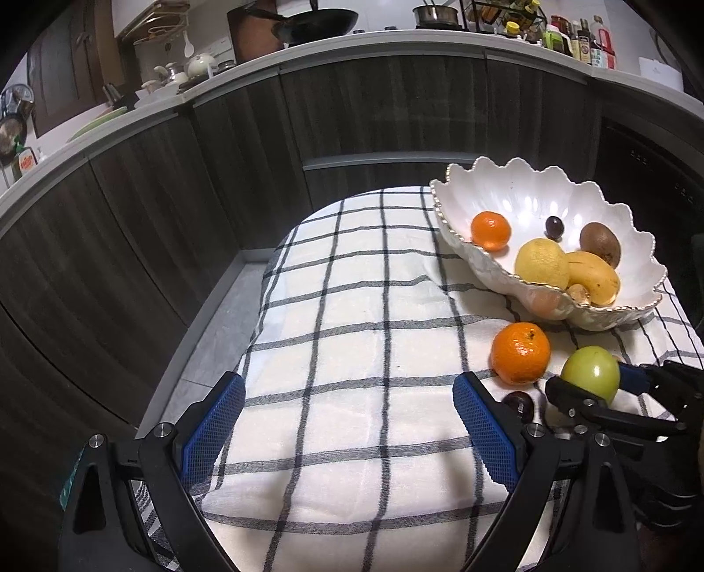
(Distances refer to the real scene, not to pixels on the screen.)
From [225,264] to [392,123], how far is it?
83.1cm

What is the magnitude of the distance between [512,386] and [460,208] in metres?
0.211

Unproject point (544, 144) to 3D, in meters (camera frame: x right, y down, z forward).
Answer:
(0.610, -0.481, 0.572)

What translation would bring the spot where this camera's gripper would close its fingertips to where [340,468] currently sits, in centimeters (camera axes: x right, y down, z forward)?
(-0.5, 7.4, 2.0)

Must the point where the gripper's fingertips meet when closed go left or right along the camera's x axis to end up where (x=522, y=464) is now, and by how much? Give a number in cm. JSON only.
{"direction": "right", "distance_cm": 4.9}

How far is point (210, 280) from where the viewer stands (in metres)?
0.951

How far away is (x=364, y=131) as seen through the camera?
27.51 inches

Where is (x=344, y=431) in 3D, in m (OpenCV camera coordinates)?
(-0.003, 0.090, 0.169)

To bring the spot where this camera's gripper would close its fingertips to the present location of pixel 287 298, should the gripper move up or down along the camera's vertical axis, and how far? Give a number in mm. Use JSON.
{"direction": "up", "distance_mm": 36}

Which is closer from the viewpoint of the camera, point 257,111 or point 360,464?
point 360,464

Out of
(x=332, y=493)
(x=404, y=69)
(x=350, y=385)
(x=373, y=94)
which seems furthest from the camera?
(x=373, y=94)

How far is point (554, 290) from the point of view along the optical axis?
139 millimetres

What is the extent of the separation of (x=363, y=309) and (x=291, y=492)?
0.165m

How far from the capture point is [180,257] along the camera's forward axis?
787 millimetres

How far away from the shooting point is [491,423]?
2.86 inches

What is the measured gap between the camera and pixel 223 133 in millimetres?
737

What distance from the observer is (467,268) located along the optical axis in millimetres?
263

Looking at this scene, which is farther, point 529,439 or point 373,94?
point 373,94

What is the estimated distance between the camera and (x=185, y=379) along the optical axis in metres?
0.793

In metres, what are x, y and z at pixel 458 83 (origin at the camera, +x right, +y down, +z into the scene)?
(0.305, -0.599, 0.528)

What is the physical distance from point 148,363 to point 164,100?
84.9cm

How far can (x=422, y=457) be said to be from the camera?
14.7 centimetres

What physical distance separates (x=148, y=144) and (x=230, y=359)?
2.504 feet

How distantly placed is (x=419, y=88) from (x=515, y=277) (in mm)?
704

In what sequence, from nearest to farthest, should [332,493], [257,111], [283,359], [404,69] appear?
1. [332,493]
2. [283,359]
3. [404,69]
4. [257,111]

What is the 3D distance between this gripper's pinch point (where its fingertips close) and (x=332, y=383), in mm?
74

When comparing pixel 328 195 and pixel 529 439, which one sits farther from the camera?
pixel 328 195
